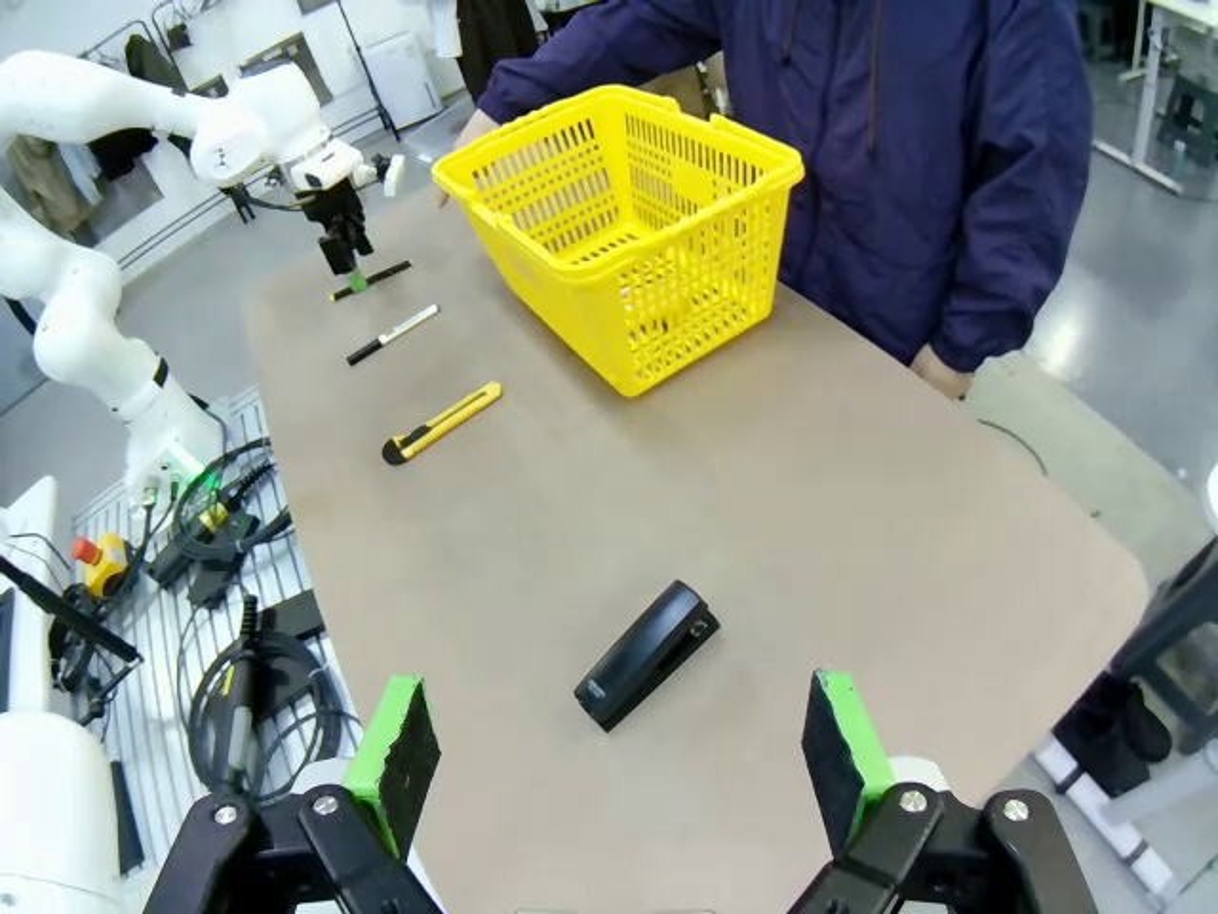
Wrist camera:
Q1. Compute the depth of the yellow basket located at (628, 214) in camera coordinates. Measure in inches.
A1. 33.8

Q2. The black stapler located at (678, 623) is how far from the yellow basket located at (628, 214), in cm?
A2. 58.7

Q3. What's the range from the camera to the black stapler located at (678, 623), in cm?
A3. 47.3

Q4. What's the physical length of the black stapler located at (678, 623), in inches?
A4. 4.5

